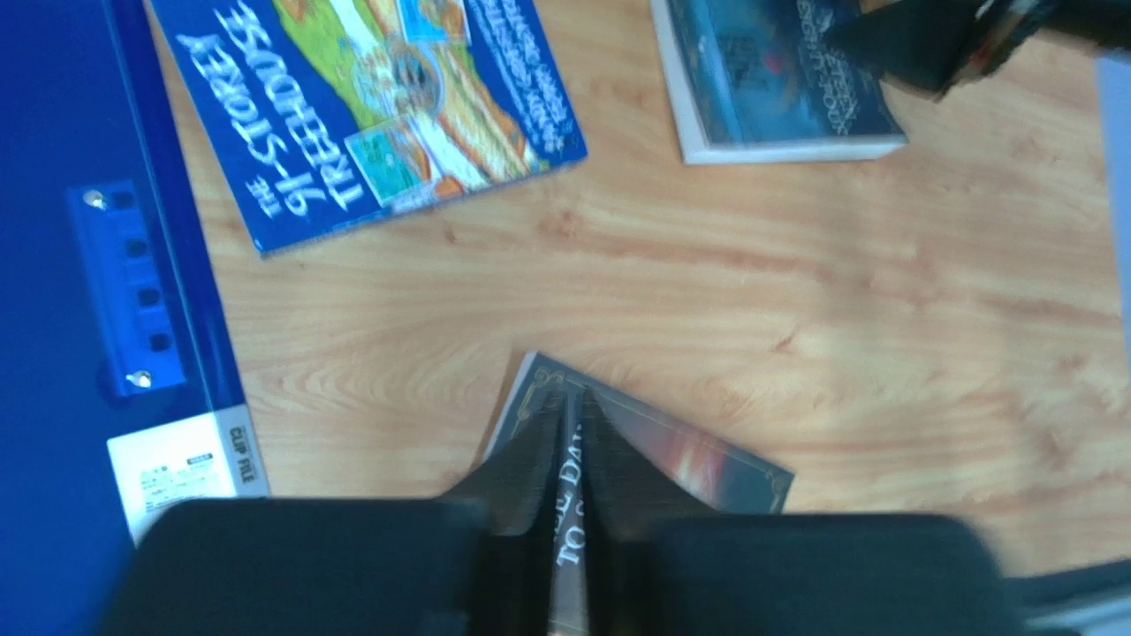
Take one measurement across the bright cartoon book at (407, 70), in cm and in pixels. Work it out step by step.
Physical span ~ 19.5 cm
Edge pixels: (205, 127), (543, 32)
Span in the image = sqrt((543 - 205)**2 + (127 - 32)**2) = 351 px
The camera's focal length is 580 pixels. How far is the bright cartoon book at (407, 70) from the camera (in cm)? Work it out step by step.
Distance = focal length * physical span / span in the image = 580 * 19.5 / 351 = 32.2 cm
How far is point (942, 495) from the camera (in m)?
0.490
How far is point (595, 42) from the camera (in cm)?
39.9
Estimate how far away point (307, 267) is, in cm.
30.8
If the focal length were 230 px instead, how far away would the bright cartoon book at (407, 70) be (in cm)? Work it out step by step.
Distance = focal length * physical span / span in the image = 230 * 19.5 / 351 = 12.8 cm
